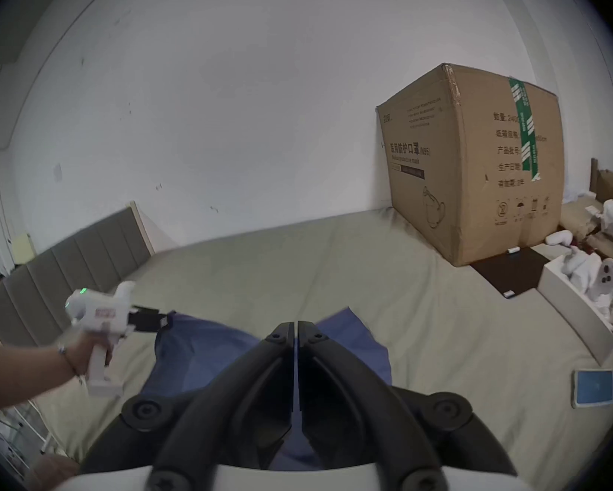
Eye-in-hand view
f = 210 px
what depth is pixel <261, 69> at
76.2 centimeters.
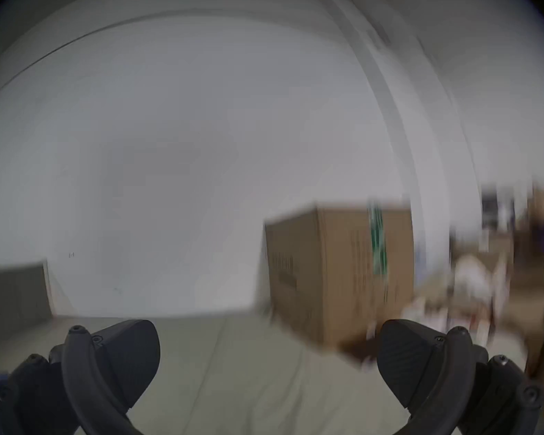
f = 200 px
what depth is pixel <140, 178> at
96.2 centimeters.
